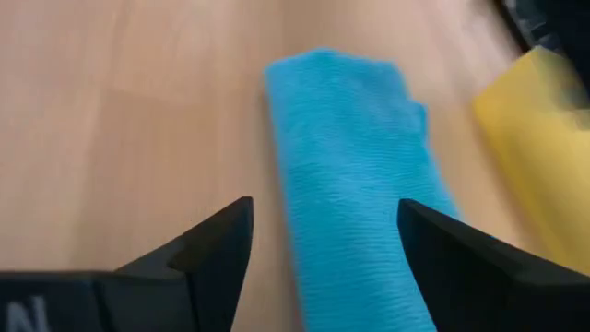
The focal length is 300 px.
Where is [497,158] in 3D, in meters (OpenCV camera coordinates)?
(0.194, -0.007, 0.283)

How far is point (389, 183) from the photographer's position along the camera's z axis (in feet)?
0.505

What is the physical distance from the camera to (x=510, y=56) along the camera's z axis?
471 millimetres

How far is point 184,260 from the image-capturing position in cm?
6.3

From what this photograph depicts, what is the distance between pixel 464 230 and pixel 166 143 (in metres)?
0.113

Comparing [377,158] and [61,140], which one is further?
[377,158]

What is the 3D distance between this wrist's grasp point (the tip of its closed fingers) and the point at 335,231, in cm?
2.5

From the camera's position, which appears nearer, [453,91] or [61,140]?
[61,140]

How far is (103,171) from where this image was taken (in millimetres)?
109

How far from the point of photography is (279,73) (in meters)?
0.164

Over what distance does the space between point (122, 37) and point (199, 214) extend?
0.300ft

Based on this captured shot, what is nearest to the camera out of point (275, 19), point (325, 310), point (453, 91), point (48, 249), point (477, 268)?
point (477, 268)

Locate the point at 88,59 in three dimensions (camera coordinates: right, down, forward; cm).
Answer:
(-8.7, -4.5, 12.5)

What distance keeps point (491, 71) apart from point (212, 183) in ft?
1.382

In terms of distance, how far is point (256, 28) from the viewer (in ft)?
0.619

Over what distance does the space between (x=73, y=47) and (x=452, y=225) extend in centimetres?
15.8

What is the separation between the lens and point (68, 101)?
0.374 feet

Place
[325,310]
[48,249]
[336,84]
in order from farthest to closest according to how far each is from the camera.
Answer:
[336,84], [325,310], [48,249]

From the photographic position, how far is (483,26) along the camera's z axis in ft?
1.541

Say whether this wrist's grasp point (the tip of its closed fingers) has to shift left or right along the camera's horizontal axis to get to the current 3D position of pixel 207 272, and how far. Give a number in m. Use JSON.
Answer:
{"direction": "left", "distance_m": 0.032}

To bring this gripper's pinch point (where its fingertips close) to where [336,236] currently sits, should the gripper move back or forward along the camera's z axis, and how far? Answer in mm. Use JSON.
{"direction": "forward", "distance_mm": 21}

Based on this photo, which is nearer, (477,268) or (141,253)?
(477,268)

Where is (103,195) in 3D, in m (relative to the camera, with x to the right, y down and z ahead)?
(-0.068, 0.011, 0.106)

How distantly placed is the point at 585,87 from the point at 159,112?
0.196 metres

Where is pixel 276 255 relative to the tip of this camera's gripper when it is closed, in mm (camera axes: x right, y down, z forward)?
(-19, 21, 20)

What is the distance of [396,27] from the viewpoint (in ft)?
0.976

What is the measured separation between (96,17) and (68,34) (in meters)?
0.016
